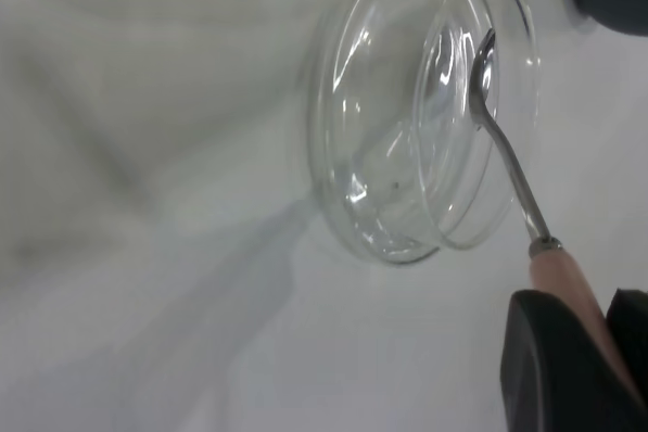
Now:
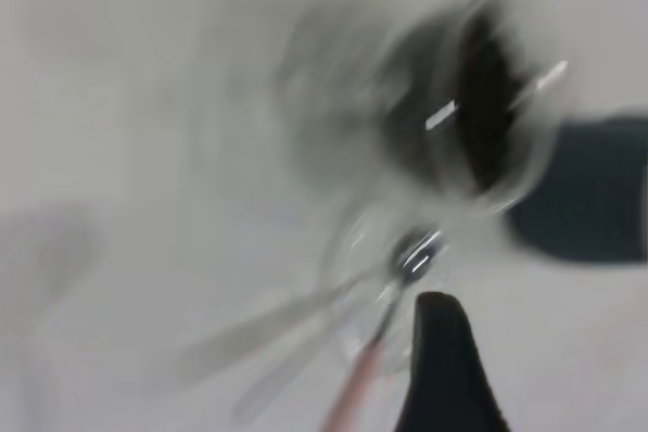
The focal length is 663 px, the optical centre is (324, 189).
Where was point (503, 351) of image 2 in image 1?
[547, 176]
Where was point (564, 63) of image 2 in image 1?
out of view
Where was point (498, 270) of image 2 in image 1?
[547, 63]
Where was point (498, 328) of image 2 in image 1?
[544, 146]
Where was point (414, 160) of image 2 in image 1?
out of view
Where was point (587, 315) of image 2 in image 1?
[630, 106]
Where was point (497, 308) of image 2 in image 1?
[544, 119]
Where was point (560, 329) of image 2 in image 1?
[605, 131]
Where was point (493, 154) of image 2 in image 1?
out of view
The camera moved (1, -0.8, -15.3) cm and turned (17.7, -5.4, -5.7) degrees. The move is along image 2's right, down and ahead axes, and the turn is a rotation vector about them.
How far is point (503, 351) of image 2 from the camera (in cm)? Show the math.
Match in image 1: (547, 176)
Lens distortion: small
Without the rotation = (547, 176) rotated by (-17.7, 5.4, 5.7) degrees = (622, 418)
Disparity in x = 622 - 503 = 119 px
Pixels from centre = 622 - 324 = 298 px
Depth = (focal length · move right - pixels from centre · move ahead) / disparity = (663 · 1 - 298 · (-15.3)) / 119 = (663 - (-4559.4)) / 119 = 5222.4 / 119 = 43.9 cm
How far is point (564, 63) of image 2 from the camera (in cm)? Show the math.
Match in image 1: out of view, so can't triangulate
Depth by eye ≈ 48.2 cm
